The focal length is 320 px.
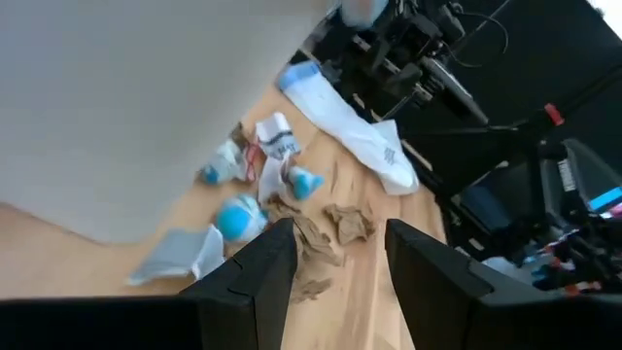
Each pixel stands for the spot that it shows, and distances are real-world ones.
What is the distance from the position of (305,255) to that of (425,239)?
0.911 ft

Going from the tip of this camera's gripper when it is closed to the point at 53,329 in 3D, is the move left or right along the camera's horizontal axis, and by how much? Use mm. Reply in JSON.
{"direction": "left", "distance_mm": 39}

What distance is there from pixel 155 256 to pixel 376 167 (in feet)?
1.476

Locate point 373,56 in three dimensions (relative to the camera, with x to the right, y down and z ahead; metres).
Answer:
(0.100, -0.202, 0.521)

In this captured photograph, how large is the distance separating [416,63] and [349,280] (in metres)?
0.373

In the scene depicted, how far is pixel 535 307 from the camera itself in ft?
0.146

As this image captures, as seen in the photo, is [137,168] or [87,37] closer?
[87,37]

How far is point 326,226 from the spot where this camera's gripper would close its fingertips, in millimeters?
326

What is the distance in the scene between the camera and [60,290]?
20.5cm

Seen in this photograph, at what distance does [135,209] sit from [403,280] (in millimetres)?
198

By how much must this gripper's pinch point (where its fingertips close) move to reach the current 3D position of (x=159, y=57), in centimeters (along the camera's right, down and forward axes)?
(-7.8, -7.3, 2.9)

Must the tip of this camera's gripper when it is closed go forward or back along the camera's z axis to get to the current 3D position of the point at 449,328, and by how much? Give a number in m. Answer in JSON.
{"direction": "back", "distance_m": 0.044}

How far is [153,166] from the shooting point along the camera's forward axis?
0.615 ft

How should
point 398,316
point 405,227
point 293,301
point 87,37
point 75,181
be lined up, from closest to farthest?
point 405,227 < point 87,37 < point 75,181 < point 293,301 < point 398,316

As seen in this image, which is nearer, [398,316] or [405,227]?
[405,227]

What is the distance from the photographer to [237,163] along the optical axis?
34.9 centimetres

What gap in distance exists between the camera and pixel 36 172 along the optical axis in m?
0.190

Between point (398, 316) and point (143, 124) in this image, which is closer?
point (143, 124)

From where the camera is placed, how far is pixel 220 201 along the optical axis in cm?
33.8

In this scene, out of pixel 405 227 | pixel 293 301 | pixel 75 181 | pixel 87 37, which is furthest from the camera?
pixel 293 301

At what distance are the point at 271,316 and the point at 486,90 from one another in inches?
51.03

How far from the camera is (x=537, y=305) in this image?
0.044m

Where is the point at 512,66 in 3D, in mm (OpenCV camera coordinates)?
(691, -389, 1082)

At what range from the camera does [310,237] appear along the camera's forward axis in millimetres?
363

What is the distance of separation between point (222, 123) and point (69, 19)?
0.079m

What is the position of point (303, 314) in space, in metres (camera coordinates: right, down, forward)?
(-0.010, 0.137, 0.318)

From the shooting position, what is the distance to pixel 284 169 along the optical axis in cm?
41.8
